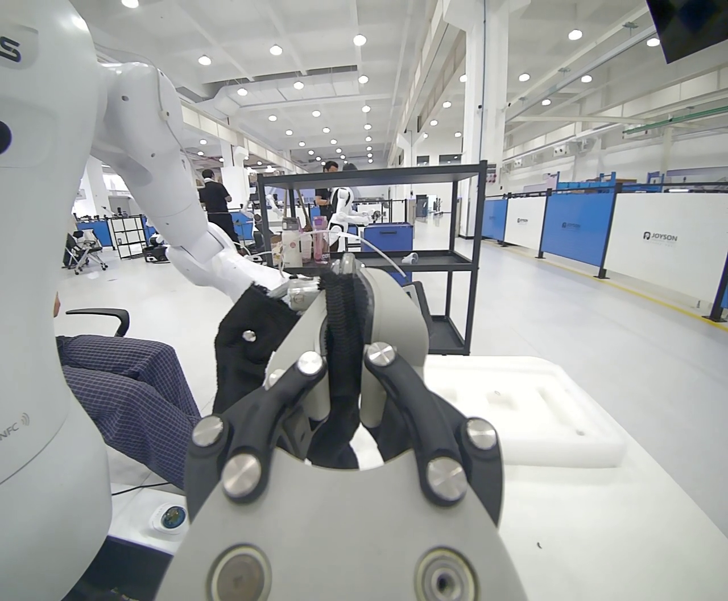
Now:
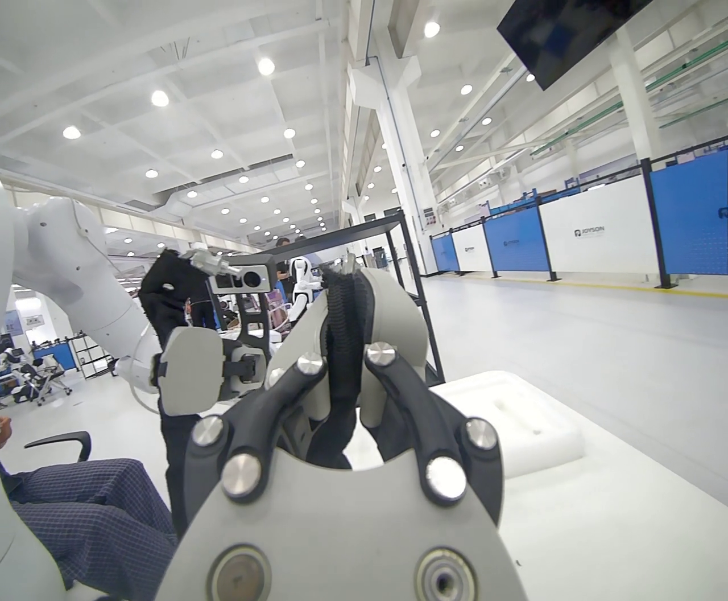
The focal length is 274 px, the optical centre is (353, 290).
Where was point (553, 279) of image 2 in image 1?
[600, 276]
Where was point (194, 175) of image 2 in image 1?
[248, 70]
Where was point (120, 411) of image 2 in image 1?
[151, 295]
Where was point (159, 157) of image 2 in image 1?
[215, 43]
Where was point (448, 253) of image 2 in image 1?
[497, 219]
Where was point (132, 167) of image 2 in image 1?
[186, 49]
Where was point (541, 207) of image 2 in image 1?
[619, 196]
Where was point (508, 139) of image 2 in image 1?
[603, 107]
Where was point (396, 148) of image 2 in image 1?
[477, 85]
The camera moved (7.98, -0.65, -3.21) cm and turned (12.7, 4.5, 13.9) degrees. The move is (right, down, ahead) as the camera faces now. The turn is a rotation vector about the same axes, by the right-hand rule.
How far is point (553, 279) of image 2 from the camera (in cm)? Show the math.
In image 1: (600, 276)
Lens distortion: too large to triangulate
Depth ≈ 309.4 cm
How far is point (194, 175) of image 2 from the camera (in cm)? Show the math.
In image 1: (248, 70)
Lens distortion: too large to triangulate
Depth ≈ 544.2 cm
